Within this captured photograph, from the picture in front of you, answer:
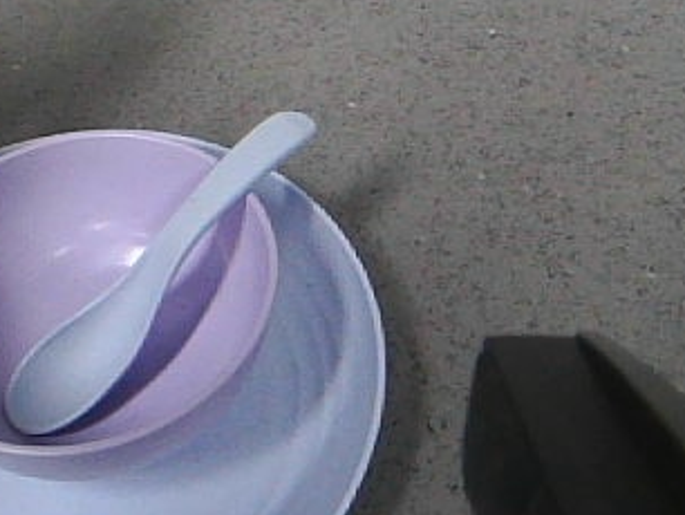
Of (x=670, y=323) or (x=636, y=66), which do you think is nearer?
(x=670, y=323)

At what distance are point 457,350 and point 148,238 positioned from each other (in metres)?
0.13

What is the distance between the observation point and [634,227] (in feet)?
1.52

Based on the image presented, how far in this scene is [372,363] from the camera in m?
0.39

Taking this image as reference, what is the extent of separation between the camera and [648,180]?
0.48m

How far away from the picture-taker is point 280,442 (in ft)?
1.28

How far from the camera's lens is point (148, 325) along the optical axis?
400mm

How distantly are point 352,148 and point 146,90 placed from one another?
107mm

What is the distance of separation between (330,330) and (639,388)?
1.007ft

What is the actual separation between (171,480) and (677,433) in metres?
0.30

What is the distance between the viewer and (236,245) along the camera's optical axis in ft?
1.34

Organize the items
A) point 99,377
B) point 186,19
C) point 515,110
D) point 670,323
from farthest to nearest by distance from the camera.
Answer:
point 186,19 > point 515,110 > point 670,323 > point 99,377

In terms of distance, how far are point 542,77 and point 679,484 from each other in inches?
17.25

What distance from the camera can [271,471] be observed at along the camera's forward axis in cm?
38.5

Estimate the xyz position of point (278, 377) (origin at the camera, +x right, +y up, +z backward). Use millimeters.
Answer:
(-23, -43, -407)

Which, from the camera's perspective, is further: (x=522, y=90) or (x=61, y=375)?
(x=522, y=90)

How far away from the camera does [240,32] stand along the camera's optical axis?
545 mm

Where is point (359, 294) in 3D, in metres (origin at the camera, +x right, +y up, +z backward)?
(0.006, -0.013, -0.408)

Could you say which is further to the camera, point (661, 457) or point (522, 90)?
point (522, 90)

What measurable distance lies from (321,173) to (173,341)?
0.366ft

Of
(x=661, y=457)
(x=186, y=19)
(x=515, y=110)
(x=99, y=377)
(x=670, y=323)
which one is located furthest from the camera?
(x=186, y=19)

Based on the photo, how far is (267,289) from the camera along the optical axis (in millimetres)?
371

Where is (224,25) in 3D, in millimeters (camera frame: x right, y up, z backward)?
(-58, 116, -548)
